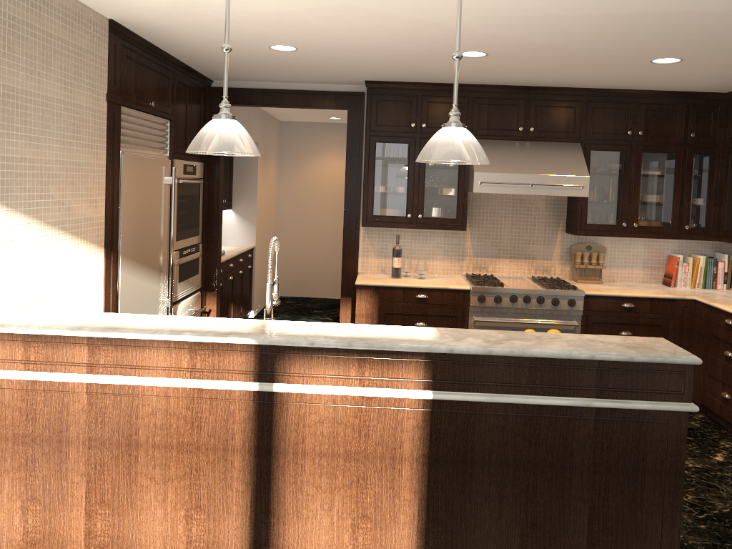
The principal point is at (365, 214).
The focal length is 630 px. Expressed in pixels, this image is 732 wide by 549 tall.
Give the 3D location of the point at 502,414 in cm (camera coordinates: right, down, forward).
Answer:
(53, 78, 246)

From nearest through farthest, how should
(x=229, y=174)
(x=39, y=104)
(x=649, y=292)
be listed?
(x=39, y=104) → (x=649, y=292) → (x=229, y=174)

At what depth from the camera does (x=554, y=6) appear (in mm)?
3024

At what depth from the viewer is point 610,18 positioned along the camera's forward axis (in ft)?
10.5

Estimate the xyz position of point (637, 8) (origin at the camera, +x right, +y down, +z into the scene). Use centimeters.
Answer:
(130, -98, 302)

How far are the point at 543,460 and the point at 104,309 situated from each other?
8.42 feet

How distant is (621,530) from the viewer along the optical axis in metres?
2.47

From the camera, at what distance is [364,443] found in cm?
249

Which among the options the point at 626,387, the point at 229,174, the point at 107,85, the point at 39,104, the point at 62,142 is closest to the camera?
the point at 626,387

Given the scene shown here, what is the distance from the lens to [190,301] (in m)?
5.30

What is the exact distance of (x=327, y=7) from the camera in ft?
10.5

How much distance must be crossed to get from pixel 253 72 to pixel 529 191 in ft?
8.07

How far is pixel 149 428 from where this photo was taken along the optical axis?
8.24ft

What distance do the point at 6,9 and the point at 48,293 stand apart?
4.31 feet

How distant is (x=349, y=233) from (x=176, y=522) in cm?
346

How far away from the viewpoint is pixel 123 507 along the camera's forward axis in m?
2.53

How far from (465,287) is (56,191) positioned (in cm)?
317

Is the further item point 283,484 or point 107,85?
point 107,85

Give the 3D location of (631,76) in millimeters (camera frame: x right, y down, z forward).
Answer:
(2001, -1040, 4754)

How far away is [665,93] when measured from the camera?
17.5 ft

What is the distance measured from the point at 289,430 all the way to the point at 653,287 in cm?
412

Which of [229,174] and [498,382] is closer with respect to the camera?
[498,382]

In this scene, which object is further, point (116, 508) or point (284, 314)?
point (284, 314)
